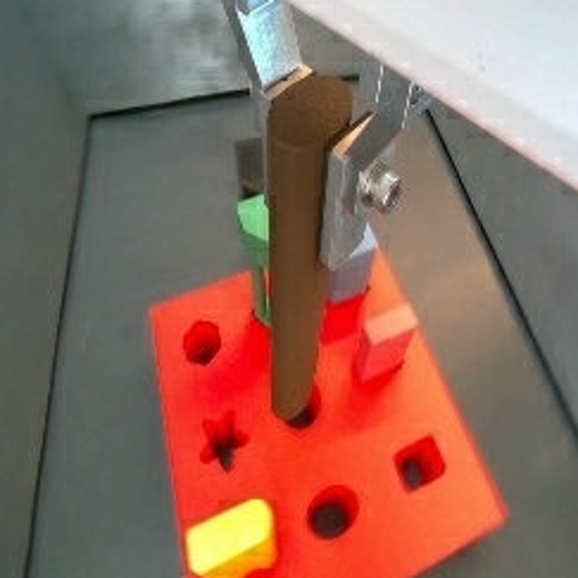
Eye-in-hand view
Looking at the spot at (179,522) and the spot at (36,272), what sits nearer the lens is the spot at (179,522).
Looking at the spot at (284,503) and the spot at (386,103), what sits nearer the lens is the spot at (386,103).
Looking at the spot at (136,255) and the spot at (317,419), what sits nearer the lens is the spot at (317,419).
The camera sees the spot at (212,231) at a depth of 45.4 centimetres.
